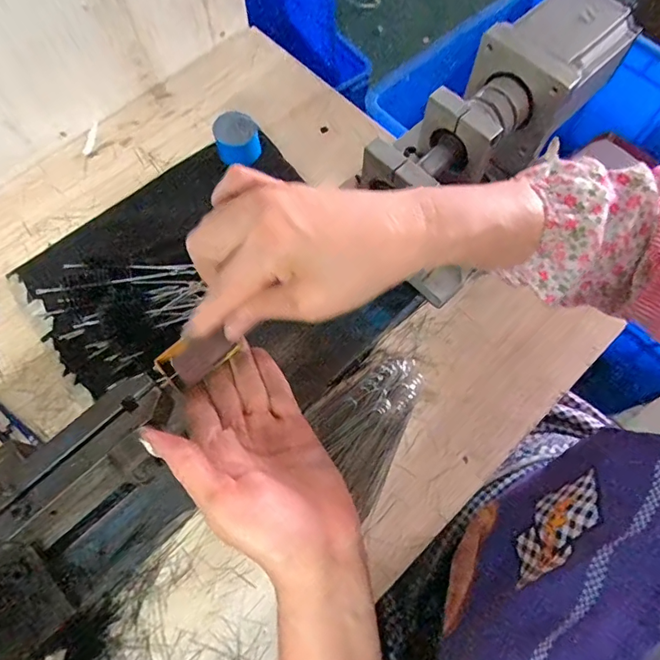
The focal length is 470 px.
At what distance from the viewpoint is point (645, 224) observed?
0.916 feet

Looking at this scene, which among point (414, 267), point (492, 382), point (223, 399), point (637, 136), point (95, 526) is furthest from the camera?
point (637, 136)

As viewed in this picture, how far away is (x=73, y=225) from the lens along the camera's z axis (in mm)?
524

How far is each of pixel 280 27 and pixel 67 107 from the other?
0.840m

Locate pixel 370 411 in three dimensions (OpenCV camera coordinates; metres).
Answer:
(0.038, 0.076, 0.433)

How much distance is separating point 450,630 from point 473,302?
295 millimetres

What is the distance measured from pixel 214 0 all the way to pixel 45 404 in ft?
1.670

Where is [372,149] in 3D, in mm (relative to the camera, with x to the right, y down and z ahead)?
(30, -129, 333)

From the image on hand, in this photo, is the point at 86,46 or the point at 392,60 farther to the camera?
the point at 392,60

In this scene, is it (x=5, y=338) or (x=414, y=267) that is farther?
(x=5, y=338)

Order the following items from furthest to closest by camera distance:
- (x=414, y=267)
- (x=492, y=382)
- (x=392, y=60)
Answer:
(x=392, y=60) > (x=492, y=382) > (x=414, y=267)

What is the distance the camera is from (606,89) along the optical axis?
82.1 cm

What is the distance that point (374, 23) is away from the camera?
174.1 centimetres

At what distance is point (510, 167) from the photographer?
0.440 meters

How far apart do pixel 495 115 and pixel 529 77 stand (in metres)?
0.038

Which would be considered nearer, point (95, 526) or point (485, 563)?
point (485, 563)

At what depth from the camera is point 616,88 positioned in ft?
2.626

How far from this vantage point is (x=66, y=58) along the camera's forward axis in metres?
0.492

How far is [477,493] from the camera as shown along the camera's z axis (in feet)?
1.429

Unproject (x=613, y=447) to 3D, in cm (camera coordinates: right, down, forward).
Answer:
(16.3, 6.8, 26.8)

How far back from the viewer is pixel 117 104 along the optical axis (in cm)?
58.0

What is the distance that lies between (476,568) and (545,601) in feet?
0.288

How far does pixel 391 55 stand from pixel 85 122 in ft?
4.747
